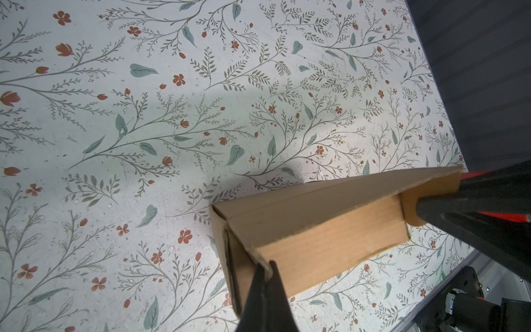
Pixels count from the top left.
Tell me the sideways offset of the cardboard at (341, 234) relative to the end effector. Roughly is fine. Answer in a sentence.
To be in line with the cardboard at (341, 234), the fingertips should slide 6 centimeters to the right.
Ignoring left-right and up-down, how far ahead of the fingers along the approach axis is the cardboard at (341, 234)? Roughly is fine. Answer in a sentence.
In the gripper's forward direction, the gap from the tips to the cardboard at (341, 234) measures 4 centimeters.
